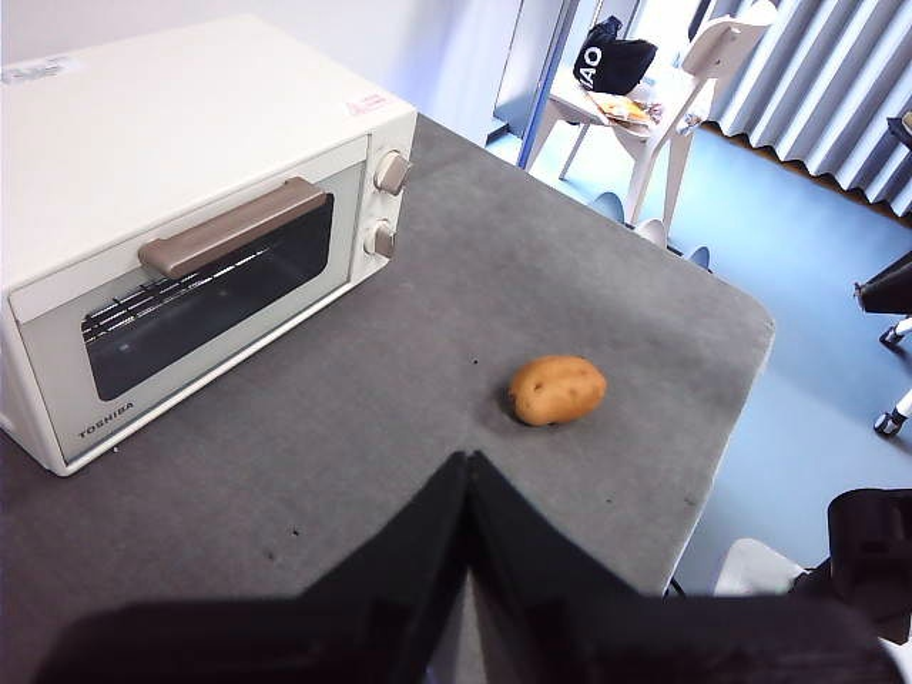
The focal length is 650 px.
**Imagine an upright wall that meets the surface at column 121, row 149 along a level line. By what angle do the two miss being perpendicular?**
1 degree.

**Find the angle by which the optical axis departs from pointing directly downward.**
46 degrees.

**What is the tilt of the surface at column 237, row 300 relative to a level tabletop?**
89 degrees.

